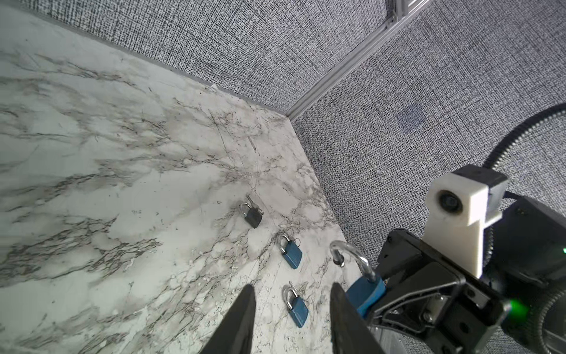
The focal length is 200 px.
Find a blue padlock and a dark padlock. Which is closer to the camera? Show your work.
Blue padlock: pixel (366, 290), depth ≈ 15.3 cm
Dark padlock: pixel (254, 213), depth ≈ 39.4 cm
Compare the depths: 15.3 < 39.4
Closer: blue padlock
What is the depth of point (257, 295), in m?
0.329
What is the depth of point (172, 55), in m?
0.424
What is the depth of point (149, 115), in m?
0.325
